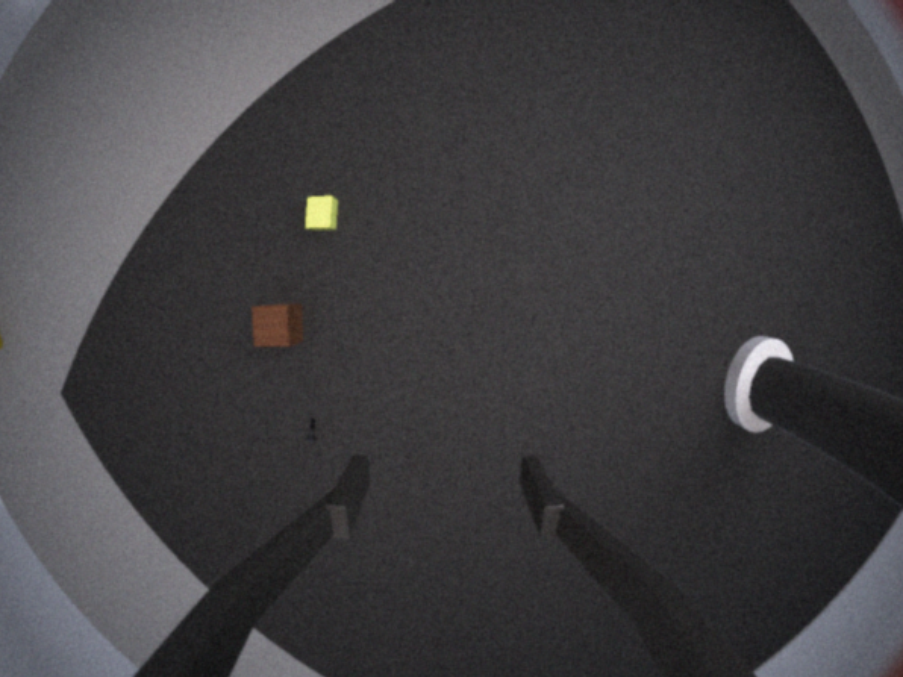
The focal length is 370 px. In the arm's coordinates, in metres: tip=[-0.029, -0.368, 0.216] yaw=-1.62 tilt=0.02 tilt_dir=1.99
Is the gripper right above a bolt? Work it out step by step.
Bolt: pixel (311, 432)
Spot straight below the gripper: (448, 392)
Offset right in the image ≈ -0.108 m
Offset up in the image ≈ -0.033 m
Image right, in the arm's axes = (cos(yaw), sin(yaw)) = (cos(-1.62), sin(-1.62)) = (-0.049, -0.999)
Image up, in the arm's axes = (-sin(yaw), cos(yaw)) = (0.999, -0.049)
Move = offset right · image right + offset up · image up = -0.108 · (-0.049, -0.999) + (-0.033) · (0.999, -0.049) = (-0.028, 0.110) m
Goal = tip + move = (-0.029, -0.368) + (-0.028, 0.110) = (-0.057, -0.258) m
Distance to move = √((-0.028)² + 0.110²) = 0.114 m
Lined up (within 0.02 m)? 0.114 ≥ 0.02, so no
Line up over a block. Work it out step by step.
Block: pixel (321, 214)
Spot straight below the gripper: (448, 392)
Offset right in the image ≈ -0.089 m
Offset up in the image ≈ 0.132 m
Image right, in the arm's axes = (cos(yaw), sin(yaw)) = (cos(-1.62), sin(-1.62)) = (-0.049, -0.999)
Image up, in the arm's axes = (-sin(yaw), cos(yaw)) = (0.999, -0.049)
Move = offset right · image right + offset up · image up = -0.089 · (-0.049, -0.999) + 0.132 · (0.999, -0.049) = (0.136, 0.082) m
Goal = tip + move = (-0.029, -0.368) + (0.136, 0.082) = (0.107, -0.286) m
Distance to move = √(0.136² + 0.082²) = 0.159 m
Lined up before moving (within 0.02 m)? 0.159 ≥ 0.02, so no
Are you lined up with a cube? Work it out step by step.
Cube: pixel (278, 324)
Spot straight below the gripper: (448, 392)
Offset right in the image ≈ -0.117 m
Offset up in the image ≈ 0.054 m
Image right, in the arm's axes = (cos(yaw), sin(yaw)) = (cos(-1.62), sin(-1.62)) = (-0.049, -0.999)
Image up, in the arm's axes = (-sin(yaw), cos(yaw)) = (0.999, -0.049)
Move = offset right · image right + offset up · image up = -0.117 · (-0.049, -0.999) + 0.054 · (0.999, -0.049) = (0.060, 0.114) m
Goal = tip + move = (-0.029, -0.368) + (0.060, 0.114) = (0.031, -0.254) m
Distance to move = √(0.060² + 0.114²) = 0.129 m
Lined up (within 0.02 m)? 0.129 ≥ 0.02, so no
